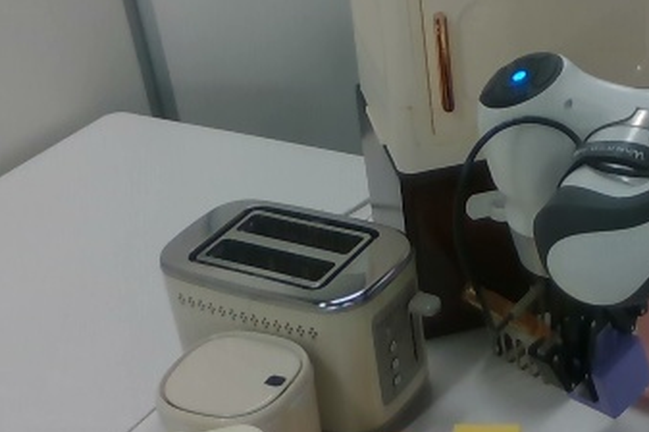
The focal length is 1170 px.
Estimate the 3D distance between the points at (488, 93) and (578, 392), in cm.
32.9
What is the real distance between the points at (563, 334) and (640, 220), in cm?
26.9
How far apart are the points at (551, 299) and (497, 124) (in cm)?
19.5
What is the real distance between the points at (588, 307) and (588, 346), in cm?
5.6
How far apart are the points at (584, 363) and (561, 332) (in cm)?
4.3
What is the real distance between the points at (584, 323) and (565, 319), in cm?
2.9
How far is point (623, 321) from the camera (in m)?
1.065
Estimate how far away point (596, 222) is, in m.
0.790
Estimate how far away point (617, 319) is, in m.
1.057
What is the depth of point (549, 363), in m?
1.016
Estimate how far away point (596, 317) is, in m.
1.043
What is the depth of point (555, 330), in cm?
103.0
